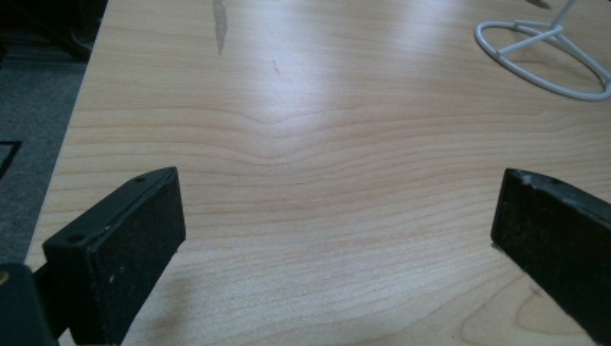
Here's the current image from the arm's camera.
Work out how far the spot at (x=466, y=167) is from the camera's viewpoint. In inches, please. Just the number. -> 7.2
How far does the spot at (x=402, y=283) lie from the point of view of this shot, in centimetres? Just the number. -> 12.8
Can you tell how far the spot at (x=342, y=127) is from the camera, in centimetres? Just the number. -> 18.2
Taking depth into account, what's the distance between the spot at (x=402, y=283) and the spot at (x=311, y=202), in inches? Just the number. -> 2.0
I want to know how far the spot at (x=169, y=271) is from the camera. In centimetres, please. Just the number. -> 11.2
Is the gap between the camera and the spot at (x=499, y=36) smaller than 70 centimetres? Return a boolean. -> True
